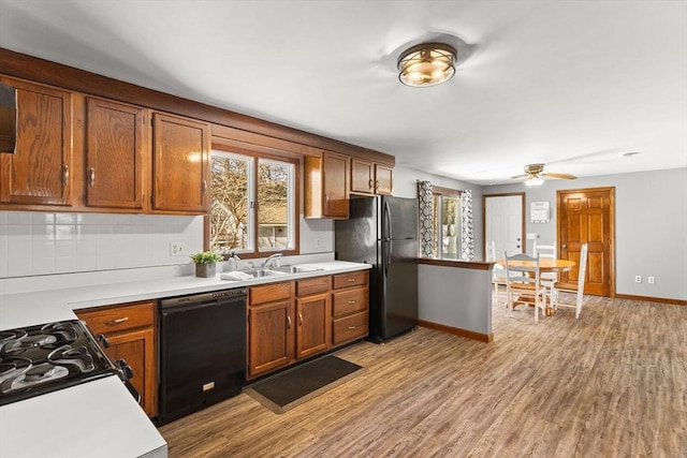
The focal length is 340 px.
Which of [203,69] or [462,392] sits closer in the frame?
[203,69]

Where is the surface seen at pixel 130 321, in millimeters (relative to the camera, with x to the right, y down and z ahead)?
(-1309, 567, 2096)

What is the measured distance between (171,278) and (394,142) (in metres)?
2.68

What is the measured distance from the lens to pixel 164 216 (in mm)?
2771

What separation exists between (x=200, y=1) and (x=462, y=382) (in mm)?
3150

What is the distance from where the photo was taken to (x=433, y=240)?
229 inches

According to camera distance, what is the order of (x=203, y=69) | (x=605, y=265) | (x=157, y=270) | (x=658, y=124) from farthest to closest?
(x=605, y=265) > (x=658, y=124) > (x=157, y=270) > (x=203, y=69)

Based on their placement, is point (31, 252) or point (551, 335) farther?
point (551, 335)

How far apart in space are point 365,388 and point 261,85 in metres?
2.45

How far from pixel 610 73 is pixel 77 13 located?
9.81ft

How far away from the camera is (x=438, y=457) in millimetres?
1964

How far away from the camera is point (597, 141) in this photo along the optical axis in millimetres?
3799

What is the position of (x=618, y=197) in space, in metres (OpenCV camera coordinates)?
(4.88, -0.55, 6.05)

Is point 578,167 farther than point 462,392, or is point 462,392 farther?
point 578,167

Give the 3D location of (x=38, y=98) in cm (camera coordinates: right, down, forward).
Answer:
(-178, -76, 199)

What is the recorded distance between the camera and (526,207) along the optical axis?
707 centimetres

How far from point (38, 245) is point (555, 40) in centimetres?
332

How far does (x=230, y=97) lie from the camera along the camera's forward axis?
2.60 metres

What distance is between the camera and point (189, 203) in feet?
8.67

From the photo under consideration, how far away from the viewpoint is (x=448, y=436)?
216 centimetres

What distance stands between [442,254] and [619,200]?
10.5ft

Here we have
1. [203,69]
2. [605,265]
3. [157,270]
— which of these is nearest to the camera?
[203,69]

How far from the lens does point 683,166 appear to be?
213 inches
